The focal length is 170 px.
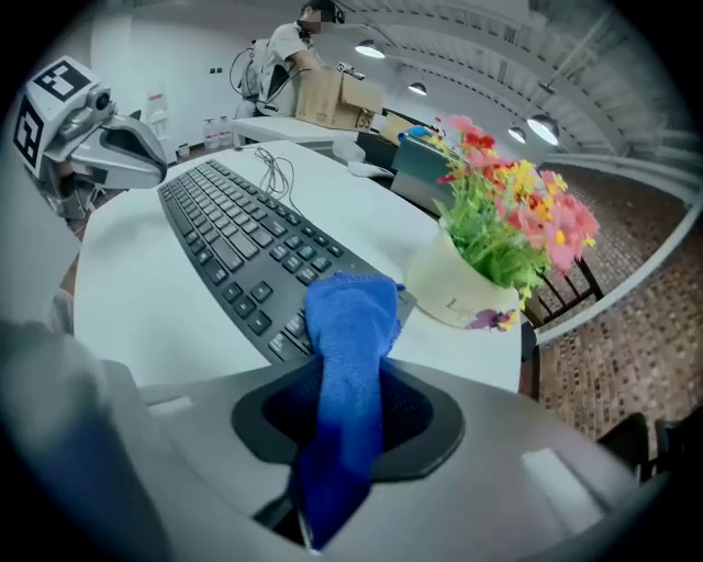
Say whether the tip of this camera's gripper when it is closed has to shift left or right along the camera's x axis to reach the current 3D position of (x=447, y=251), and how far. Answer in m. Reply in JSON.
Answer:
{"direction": "right", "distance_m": 0.102}

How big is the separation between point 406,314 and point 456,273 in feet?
0.210

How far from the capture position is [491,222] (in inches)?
4.75

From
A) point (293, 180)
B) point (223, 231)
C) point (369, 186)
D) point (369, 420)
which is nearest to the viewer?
point (369, 420)

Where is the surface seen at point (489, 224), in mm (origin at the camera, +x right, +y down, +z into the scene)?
(125, -46, 123)

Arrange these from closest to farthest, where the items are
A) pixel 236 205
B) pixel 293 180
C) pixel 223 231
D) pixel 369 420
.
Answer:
pixel 369 420 < pixel 223 231 < pixel 236 205 < pixel 293 180

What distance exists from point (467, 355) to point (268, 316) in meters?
0.223

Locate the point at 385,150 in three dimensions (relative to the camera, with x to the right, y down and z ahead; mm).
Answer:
(99, -385, 439)

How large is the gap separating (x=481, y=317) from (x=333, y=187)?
32.1 centimetres

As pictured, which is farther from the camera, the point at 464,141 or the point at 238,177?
the point at 238,177

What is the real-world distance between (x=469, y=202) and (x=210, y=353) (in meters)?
0.266

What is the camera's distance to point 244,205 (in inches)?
7.07

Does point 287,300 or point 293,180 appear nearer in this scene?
point 287,300

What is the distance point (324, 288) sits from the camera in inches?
5.01

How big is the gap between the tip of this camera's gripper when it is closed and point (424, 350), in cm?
10.4

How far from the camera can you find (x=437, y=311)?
0.177 m

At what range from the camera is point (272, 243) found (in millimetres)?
161

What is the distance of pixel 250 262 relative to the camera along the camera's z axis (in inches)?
5.70

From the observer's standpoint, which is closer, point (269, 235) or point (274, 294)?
point (274, 294)

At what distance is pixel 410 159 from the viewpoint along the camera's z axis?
0.299m

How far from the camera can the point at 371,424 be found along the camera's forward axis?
0.062 m

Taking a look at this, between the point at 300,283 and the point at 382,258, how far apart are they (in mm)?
121

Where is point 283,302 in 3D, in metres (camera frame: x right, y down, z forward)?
(-0.059, 0.023, 0.134)

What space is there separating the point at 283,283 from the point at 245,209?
0.388 feet

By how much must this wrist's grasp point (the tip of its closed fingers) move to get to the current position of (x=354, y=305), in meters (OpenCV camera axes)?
(0.008, -0.032, 0.006)

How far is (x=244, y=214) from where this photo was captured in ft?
0.561

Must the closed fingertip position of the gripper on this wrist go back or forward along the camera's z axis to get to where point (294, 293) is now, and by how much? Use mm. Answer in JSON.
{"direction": "forward", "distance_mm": 33}
